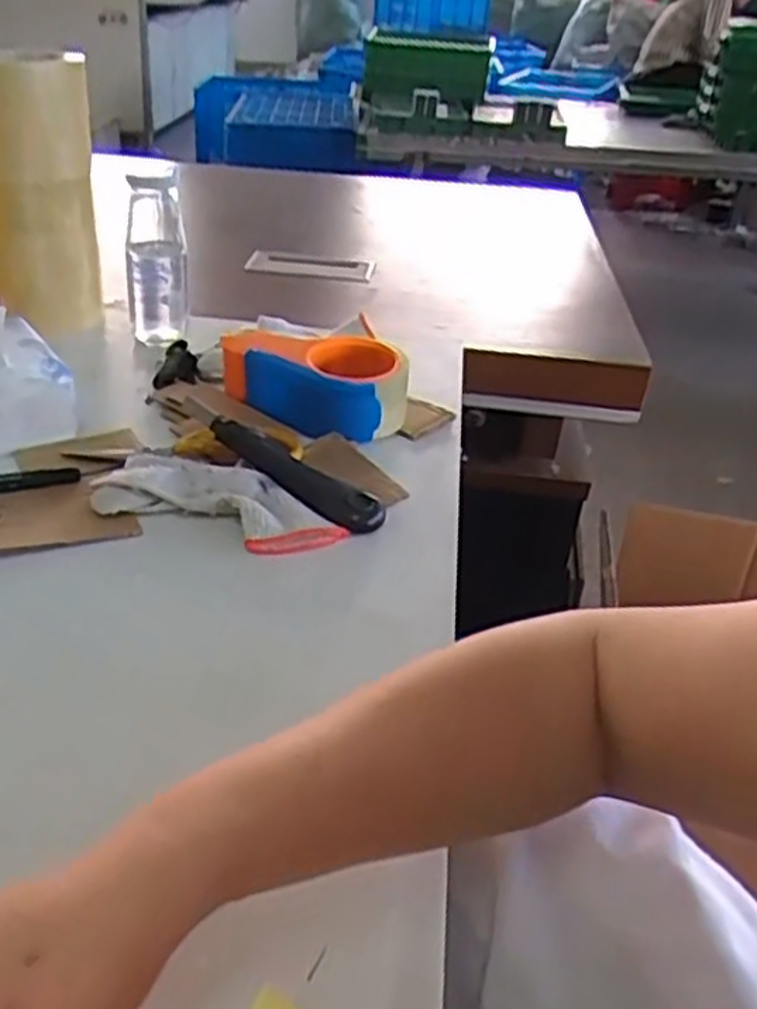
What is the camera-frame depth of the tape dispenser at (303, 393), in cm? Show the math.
Edge pixels: (223, 381), (408, 392)
Actual span across the view ≈ 15.6 cm
Apparent span = √((408 - 223)² + (392 - 381)²) = 185 px
Focal length ≈ 900 px
Distance = focal length × actual span / apparent span = 900 × 15.6 / 185 = 75.9 cm
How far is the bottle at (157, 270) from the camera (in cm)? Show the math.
Edge pixels: (153, 176), (159, 347)
Actual span across the view ≈ 16.8 cm
Apparent span = √((159 - 153)² + (347 - 176)²) = 171 px
Distance = focal length × actual span / apparent span = 900 × 16.8 / 171 = 88.4 cm
